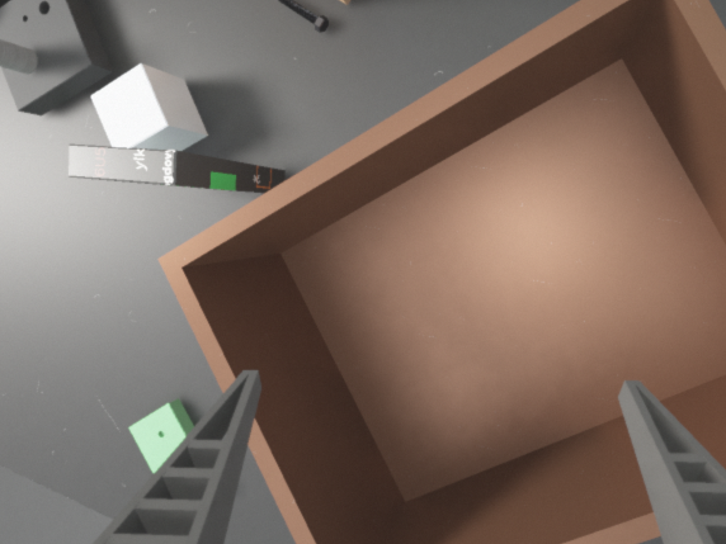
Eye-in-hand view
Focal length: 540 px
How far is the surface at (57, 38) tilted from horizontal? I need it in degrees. 0
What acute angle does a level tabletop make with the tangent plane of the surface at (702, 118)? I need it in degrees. 90
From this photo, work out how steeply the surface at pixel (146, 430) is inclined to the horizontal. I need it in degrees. 0
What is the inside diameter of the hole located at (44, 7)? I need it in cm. 0.8
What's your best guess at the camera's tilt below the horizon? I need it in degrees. 71
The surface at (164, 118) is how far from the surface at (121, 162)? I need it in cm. 7.4
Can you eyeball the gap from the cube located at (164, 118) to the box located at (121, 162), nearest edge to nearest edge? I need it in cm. 1.5
